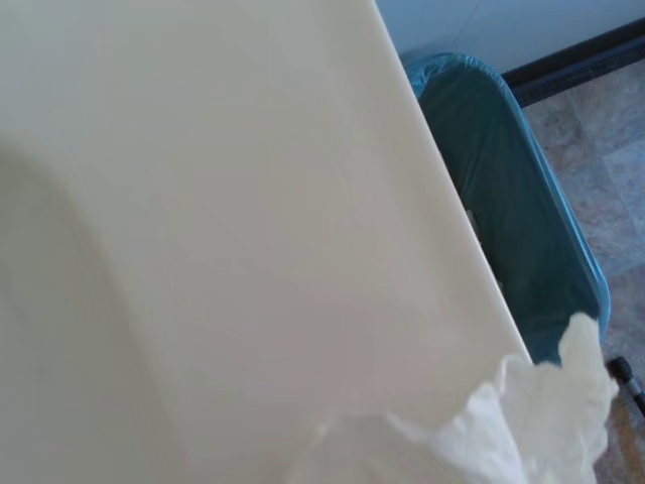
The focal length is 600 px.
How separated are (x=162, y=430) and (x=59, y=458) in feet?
0.10

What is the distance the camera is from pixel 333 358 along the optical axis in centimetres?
19.2

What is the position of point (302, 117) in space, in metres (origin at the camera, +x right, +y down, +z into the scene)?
(-0.009, -0.043, 0.202)

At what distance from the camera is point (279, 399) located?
189mm

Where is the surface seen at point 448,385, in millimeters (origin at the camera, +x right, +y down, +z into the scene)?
(38, 45, 195)

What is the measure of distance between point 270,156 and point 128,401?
0.09m

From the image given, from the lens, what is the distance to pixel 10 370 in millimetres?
184

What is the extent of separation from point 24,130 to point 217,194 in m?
0.06

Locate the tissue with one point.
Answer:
(504, 429)

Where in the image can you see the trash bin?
[514, 192]

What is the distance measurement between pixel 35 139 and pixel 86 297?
0.174 feet

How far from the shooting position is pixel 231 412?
0.19m

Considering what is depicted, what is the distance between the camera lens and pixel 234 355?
0.19 metres

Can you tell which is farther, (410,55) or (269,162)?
(410,55)

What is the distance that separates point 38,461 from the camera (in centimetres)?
18.1

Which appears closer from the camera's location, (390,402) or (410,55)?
(390,402)

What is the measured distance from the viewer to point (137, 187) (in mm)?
194

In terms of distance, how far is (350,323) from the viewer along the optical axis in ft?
0.64
